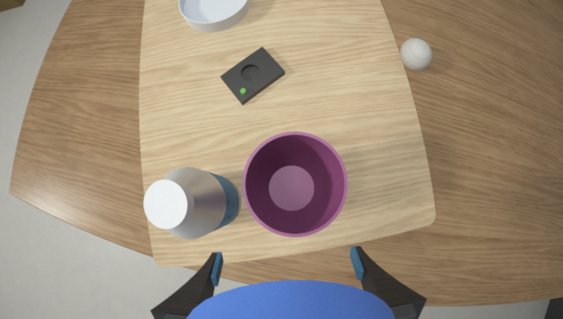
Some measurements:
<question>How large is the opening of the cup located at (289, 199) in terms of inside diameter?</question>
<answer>7 cm</answer>
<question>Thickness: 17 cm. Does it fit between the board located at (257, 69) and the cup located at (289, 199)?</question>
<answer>no</answer>
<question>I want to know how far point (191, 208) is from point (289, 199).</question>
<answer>13 cm</answer>
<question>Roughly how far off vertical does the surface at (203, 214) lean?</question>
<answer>28°</answer>
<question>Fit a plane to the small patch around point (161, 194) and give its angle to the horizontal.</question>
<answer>0°</answer>
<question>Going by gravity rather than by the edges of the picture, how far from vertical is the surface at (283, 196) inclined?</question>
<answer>90°</answer>
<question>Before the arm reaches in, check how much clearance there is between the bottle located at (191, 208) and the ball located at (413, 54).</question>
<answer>24 cm</answer>
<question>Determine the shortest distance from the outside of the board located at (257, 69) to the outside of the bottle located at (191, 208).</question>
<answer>8 cm</answer>
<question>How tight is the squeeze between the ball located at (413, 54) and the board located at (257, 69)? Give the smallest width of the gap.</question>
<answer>14 cm</answer>
